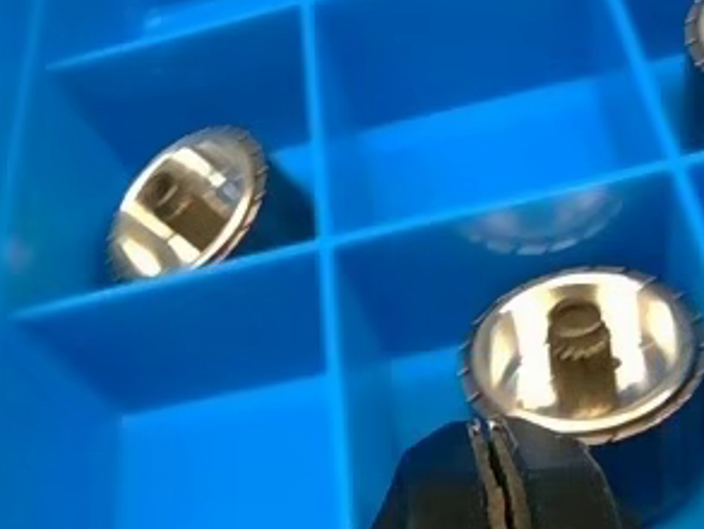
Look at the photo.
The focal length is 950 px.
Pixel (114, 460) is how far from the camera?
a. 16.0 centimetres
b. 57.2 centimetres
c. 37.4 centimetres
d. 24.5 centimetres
a

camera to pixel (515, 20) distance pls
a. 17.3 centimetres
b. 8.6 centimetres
a

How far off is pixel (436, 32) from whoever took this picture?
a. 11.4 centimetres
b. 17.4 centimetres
b

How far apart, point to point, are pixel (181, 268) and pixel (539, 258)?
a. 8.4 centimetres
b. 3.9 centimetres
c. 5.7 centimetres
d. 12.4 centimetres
c

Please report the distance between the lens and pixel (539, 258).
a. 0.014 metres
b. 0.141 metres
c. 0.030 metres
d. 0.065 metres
b

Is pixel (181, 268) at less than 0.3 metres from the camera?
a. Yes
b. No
a

